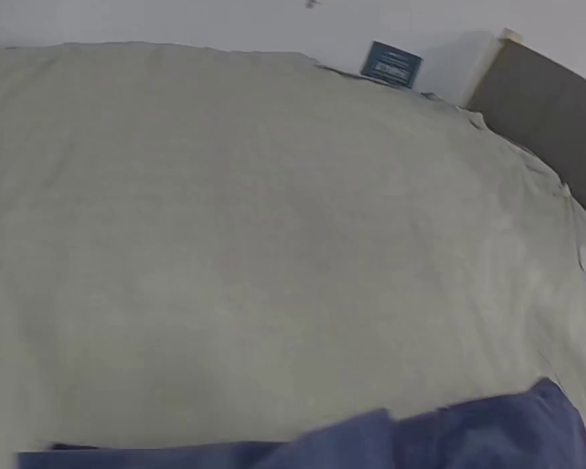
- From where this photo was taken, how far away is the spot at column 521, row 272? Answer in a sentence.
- From the lens, the spot at column 521, row 272 is about 45.6 centimetres away.
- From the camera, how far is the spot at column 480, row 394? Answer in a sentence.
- The camera's distance to the spot at column 480, row 394 comes out to 28.7 centimetres.
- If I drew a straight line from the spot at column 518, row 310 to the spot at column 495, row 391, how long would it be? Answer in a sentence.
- The actual distance between the spot at column 518, row 310 and the spot at column 495, row 391 is close to 14.3 centimetres.
